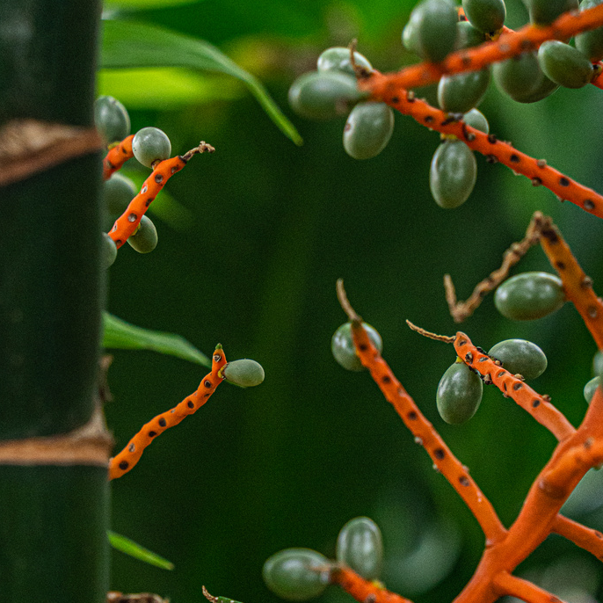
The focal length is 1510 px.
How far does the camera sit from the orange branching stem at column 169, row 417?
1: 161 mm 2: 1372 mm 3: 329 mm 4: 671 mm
3
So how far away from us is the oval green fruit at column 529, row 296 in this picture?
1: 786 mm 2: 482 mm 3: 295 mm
3
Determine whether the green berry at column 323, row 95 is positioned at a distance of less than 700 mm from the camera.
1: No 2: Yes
2
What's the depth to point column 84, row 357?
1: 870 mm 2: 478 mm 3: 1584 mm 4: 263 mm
4
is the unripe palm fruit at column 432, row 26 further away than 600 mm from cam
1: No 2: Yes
1
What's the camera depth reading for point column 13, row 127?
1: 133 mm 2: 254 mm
2
